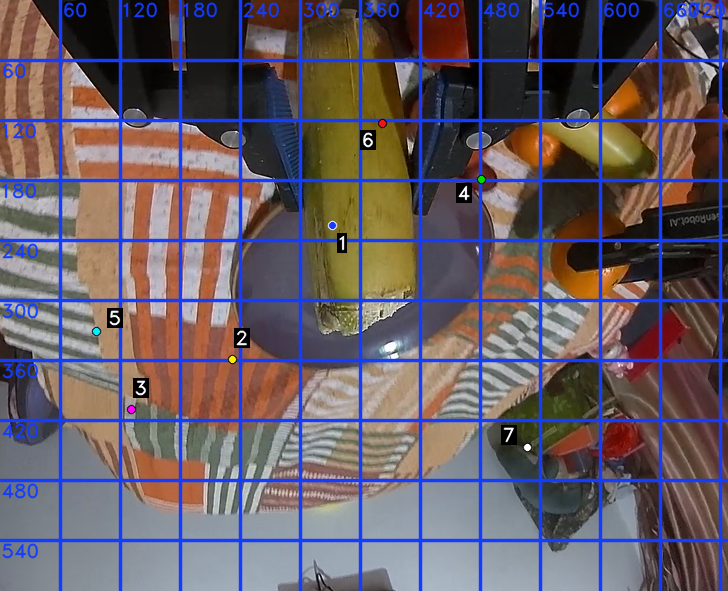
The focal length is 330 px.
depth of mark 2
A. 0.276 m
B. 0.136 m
A.
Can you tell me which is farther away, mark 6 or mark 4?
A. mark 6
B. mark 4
B.
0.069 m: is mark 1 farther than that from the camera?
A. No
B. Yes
B.
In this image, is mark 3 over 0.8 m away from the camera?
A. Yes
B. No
B.
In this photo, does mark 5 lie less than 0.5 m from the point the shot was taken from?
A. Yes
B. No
A.
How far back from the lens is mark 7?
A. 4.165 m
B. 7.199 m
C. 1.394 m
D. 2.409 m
C.
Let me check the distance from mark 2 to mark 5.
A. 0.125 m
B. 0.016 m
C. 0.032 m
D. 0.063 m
A.
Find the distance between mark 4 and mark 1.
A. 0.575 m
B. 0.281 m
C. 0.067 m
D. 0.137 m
D.
